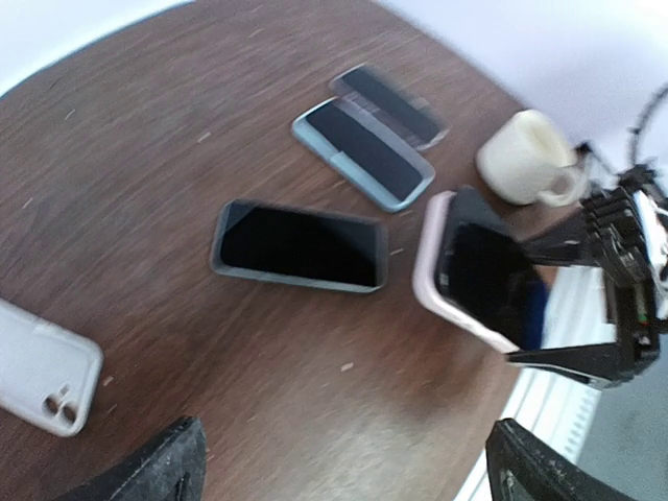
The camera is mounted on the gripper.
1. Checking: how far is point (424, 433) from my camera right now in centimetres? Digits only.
27.2
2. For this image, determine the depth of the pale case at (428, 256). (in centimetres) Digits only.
19.1
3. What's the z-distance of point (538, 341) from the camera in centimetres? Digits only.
23.8
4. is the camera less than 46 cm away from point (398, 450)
Yep
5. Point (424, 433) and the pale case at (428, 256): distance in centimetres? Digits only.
17.3
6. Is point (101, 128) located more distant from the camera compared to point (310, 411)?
Yep
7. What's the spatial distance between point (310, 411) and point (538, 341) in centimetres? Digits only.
18.5
